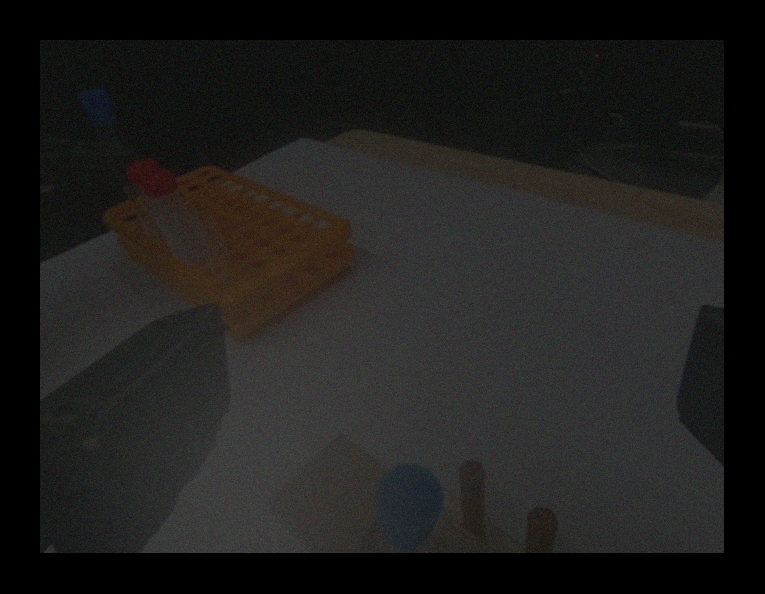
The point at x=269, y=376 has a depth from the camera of 32 cm.
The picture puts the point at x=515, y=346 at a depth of 31 cm.
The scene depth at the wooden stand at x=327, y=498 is 16 cm.
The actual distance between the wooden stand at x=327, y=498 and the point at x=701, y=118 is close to 226 cm.
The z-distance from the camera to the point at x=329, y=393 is 30 cm.
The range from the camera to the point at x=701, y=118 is 181 cm.
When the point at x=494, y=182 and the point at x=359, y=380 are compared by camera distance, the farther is the point at x=494, y=182.
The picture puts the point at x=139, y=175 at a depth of 32 cm.
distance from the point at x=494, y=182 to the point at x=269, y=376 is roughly 34 cm
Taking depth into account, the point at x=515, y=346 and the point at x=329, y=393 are 13 cm apart.
